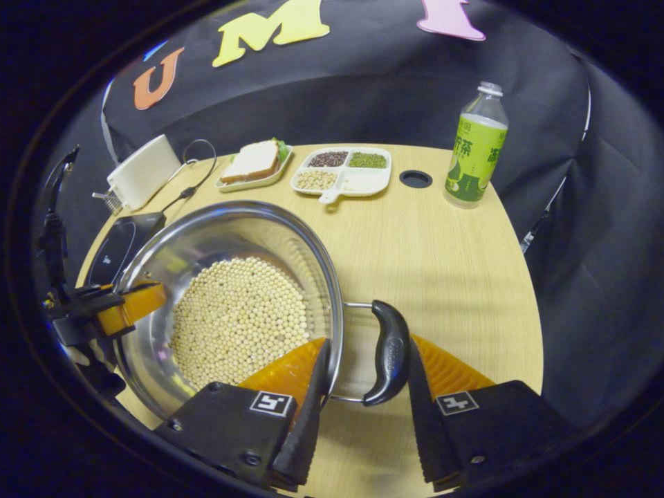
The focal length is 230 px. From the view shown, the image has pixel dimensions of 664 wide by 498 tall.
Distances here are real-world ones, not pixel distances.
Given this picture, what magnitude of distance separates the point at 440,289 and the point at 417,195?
17.7cm

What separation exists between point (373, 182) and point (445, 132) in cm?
37.4

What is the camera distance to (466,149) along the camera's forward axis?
0.206 m

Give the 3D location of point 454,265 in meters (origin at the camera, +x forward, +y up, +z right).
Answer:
(0.227, -0.021, 0.140)

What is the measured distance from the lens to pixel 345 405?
152 millimetres

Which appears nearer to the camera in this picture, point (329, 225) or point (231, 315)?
point (231, 315)

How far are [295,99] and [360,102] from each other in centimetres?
17.4

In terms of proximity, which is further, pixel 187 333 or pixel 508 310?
pixel 187 333

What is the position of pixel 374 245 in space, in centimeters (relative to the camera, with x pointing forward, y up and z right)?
(26.5, 0.5, 5.1)

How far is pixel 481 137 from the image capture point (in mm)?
178

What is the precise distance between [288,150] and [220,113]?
0.350 m

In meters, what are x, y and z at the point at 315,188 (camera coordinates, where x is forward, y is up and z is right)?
(0.334, 0.106, -0.027)

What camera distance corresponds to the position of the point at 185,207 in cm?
40.2

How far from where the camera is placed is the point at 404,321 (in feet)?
0.402

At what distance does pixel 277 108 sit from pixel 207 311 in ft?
1.943

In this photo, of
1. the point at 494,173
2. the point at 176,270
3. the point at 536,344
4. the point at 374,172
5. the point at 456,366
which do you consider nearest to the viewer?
the point at 456,366

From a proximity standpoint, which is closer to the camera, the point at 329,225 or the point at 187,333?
the point at 187,333

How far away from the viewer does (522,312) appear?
169mm

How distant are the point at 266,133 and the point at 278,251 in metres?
0.547

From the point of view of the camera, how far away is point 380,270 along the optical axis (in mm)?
241

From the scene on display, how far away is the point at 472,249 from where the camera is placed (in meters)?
0.236

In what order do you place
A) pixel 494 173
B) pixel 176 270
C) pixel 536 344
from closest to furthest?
pixel 536 344
pixel 176 270
pixel 494 173

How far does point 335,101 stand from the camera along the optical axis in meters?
0.463
